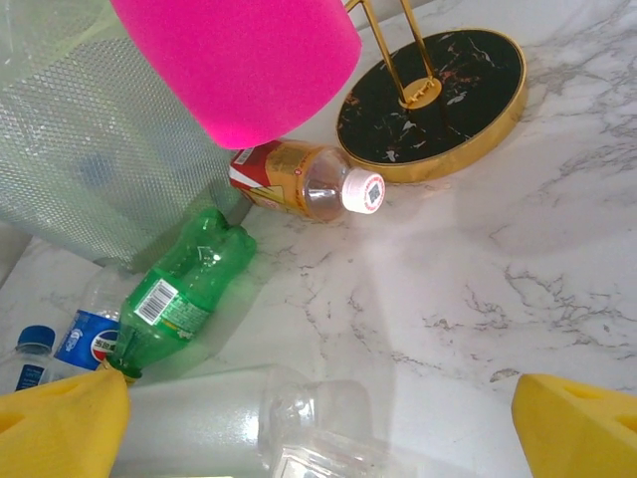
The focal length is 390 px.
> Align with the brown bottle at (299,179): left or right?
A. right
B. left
B.
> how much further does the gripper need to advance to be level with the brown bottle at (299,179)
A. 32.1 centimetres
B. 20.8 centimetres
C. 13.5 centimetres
B.
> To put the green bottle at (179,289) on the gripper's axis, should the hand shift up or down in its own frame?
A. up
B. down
B.
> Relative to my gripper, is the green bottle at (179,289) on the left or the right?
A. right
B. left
B.
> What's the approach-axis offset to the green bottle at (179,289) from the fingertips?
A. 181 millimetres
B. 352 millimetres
A.
